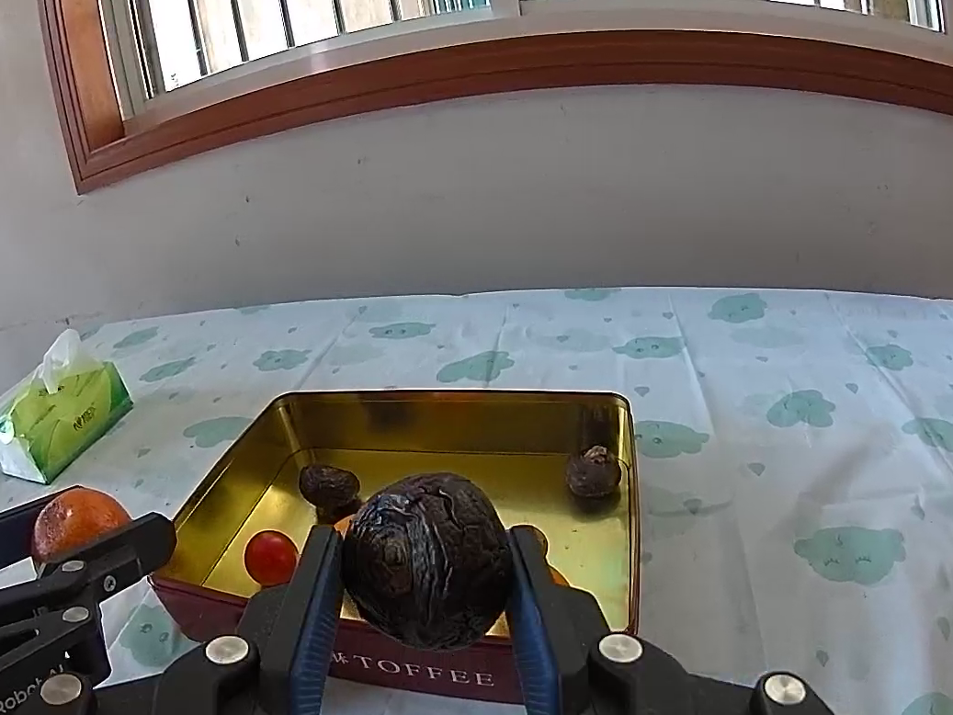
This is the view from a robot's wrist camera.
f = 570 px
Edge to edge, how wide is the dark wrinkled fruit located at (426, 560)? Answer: 0.034 m
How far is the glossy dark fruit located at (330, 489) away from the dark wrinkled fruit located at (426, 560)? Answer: 0.240 m
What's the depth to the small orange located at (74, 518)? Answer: 0.163 m
